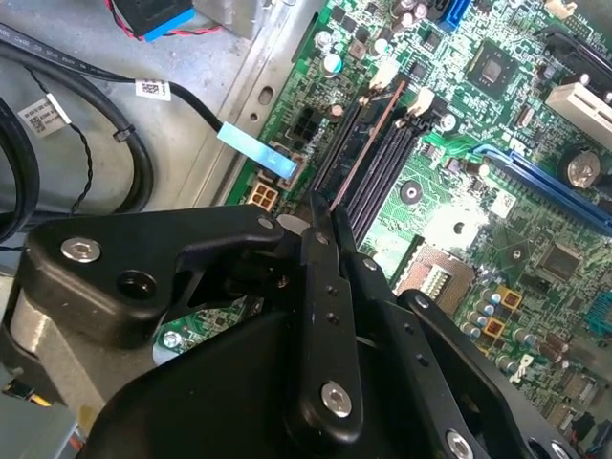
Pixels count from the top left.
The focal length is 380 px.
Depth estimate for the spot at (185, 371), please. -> 2.5 inches.
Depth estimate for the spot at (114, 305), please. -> 2.5 inches.
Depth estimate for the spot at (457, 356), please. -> 3.8 inches.
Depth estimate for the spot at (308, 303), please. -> 3.4 inches.
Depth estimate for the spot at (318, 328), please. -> 3.1 inches.
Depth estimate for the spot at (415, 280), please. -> 7.9 inches.
